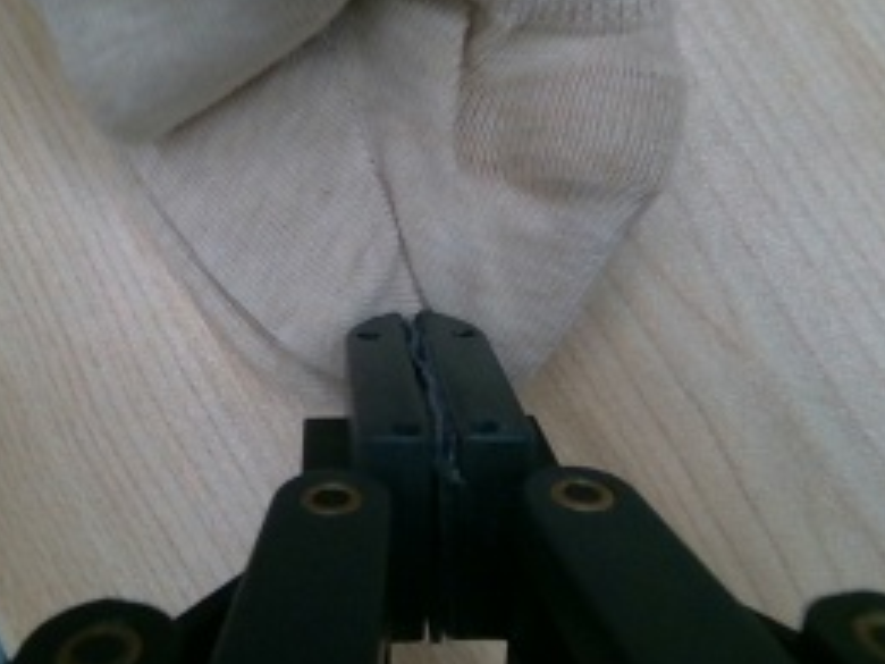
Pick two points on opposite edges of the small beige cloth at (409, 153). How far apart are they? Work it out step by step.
Real size ≈ 8.0 cm
Opposite edges: (124, 153), (672, 153)
Size in pixels = 672 - 124 = 548 px
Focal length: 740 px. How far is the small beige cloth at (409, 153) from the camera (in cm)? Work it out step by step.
Depth = focal length * real size / size in pixels = 740 * 8.0 / 548 = 10.8 cm
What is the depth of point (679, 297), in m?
0.107
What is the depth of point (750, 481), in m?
0.104
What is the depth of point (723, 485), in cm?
10.4
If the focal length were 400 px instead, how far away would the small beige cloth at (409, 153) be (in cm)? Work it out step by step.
Depth = focal length * real size / size in pixels = 400 * 8.0 / 548 = 5.8 cm
